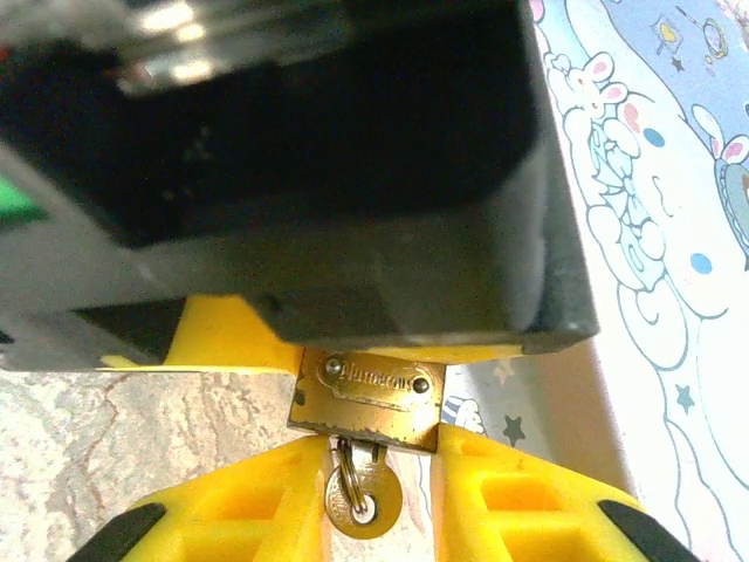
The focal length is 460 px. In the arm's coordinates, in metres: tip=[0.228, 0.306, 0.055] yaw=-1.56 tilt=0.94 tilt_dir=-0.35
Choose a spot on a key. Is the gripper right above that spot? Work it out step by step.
Key: at (365, 500)
Spot straight below the gripper: (381, 454)
Error right in the image: about -0.004 m
Error up in the image: about -0.009 m
Image right, in the arm's axes = (cos(yaw), sin(yaw)) = (cos(-1.56), sin(-1.56)) = (0.011, -1.000)
Image up, in the arm's axes = (-sin(yaw), cos(yaw)) = (1.000, 0.011)
Move = error right * image right + error up * image up = -0.004 * (0.011, -1.000) + (-0.009) * (1.000, 0.011) = (-0.009, 0.004) m
Target = tip + move = (0.228, 0.306) + (-0.009, 0.004) = (0.219, 0.310) m
Length of the move = sqrt((-0.009)^2 + 0.004^2) = 0.010 m
Lined up (within 0.02 m)? 0.010 < 0.02, so yes
